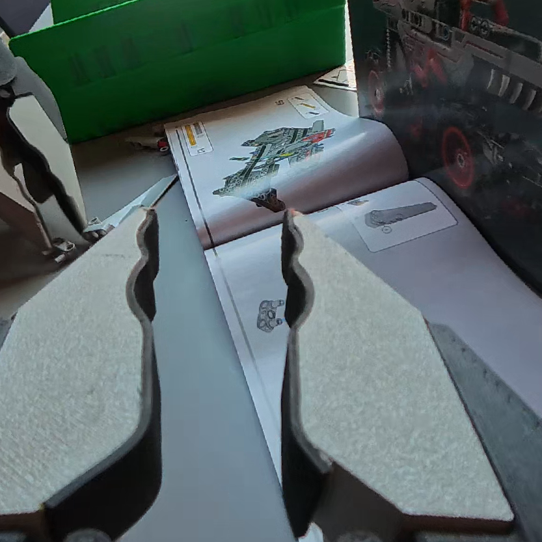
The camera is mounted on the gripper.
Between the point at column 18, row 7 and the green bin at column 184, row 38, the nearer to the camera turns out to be the green bin at column 184, row 38.
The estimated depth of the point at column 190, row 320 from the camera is 25.9 cm.
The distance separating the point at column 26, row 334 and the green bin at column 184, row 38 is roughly 40.0 cm.
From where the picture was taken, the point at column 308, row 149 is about 32.7 cm away.
